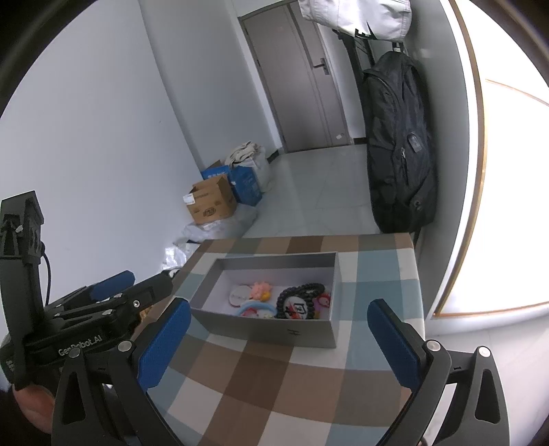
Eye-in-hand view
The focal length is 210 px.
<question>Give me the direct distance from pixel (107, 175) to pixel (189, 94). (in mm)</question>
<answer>900</answer>
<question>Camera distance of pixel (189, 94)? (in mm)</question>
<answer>1213</answer>
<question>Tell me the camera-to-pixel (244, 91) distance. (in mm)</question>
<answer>1840</answer>
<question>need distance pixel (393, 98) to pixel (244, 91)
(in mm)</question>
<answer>2109</answer>
